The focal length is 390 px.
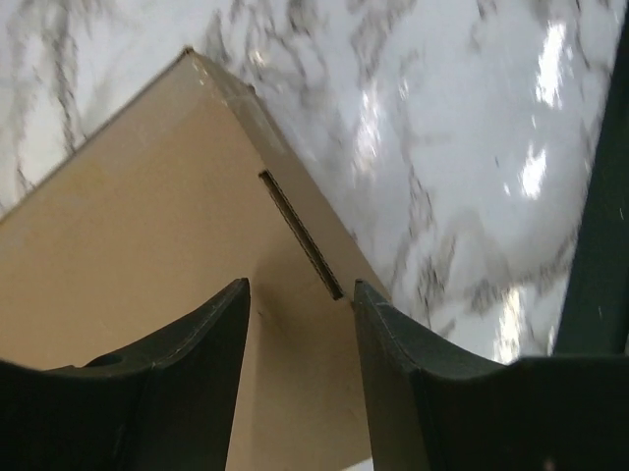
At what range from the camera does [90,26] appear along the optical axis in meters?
0.250

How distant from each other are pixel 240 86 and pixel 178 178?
0.204 feet

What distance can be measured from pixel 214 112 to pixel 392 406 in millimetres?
129

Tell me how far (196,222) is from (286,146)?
0.070 meters

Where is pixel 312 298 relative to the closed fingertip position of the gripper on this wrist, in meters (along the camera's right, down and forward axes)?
(0.004, 0.004, 0.002)

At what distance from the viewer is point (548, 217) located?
0.605ft

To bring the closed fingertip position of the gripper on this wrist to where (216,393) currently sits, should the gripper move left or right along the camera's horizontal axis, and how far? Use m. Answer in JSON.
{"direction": "left", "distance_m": 0.020}

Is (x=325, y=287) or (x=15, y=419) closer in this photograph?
(x=15, y=419)

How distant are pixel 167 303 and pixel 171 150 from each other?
0.219 ft

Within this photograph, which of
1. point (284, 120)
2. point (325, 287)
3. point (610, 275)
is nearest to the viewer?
point (325, 287)

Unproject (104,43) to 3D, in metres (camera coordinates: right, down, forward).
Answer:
(-0.138, -0.128, 0.248)

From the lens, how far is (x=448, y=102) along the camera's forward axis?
19.4 cm

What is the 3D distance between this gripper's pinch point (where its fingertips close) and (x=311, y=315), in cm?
1.2

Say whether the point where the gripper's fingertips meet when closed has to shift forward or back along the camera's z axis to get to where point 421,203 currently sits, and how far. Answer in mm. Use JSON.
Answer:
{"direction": "forward", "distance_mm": 51}

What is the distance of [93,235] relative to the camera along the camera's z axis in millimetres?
177

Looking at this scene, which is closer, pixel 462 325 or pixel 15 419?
pixel 15 419

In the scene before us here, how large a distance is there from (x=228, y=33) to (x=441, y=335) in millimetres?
209

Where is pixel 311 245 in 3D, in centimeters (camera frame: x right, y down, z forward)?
(-0.2, 0.2, 15.2)

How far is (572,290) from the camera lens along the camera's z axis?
184 millimetres

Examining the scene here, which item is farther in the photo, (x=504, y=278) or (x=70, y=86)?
(x=70, y=86)

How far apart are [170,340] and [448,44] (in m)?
0.189

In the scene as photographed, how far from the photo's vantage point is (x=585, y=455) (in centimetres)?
2.9

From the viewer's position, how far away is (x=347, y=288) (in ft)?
0.504

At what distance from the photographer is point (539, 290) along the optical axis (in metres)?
0.188

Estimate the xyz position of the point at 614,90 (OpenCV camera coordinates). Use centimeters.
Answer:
(13.7, -6.9, 17.5)

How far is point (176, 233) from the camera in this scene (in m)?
0.165

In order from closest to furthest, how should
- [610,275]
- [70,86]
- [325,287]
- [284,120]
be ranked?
[325,287], [610,275], [284,120], [70,86]
